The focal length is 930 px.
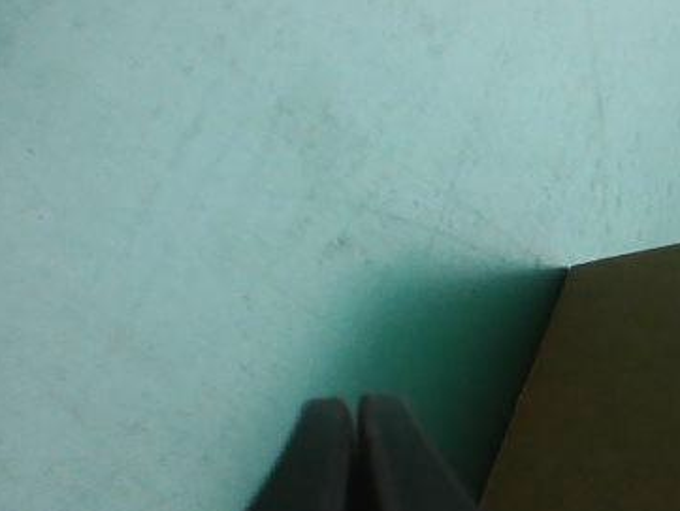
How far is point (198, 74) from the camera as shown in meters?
0.257

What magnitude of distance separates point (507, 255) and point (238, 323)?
117mm

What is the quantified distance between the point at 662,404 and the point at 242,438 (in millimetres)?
120

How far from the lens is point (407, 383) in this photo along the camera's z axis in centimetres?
29.4

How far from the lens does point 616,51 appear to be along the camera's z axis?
15.42 inches

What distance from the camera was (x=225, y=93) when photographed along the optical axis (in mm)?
262

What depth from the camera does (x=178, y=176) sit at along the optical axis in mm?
249

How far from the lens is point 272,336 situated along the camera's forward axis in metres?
0.263

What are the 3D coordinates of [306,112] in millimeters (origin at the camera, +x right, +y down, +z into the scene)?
(-10, -43, 280)

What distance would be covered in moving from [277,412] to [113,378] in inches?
1.98

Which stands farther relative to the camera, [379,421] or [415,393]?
[415,393]

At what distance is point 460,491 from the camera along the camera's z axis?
9.3cm

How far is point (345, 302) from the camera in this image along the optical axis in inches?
11.08

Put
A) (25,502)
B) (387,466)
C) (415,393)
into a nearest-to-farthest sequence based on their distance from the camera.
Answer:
(387,466)
(25,502)
(415,393)

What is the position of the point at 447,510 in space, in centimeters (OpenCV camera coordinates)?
(1.0, 2.4, 8.9)

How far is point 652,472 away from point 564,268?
0.110 meters

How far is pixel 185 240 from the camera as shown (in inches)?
9.77

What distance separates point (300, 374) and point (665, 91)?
0.239 metres

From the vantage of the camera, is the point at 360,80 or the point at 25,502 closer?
the point at 25,502

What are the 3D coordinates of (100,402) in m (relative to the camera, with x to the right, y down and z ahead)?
(-0.058, 0.036, 0.228)

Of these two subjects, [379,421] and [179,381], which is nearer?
[379,421]

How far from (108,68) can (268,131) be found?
51 millimetres

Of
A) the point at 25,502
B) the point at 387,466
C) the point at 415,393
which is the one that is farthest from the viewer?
the point at 415,393
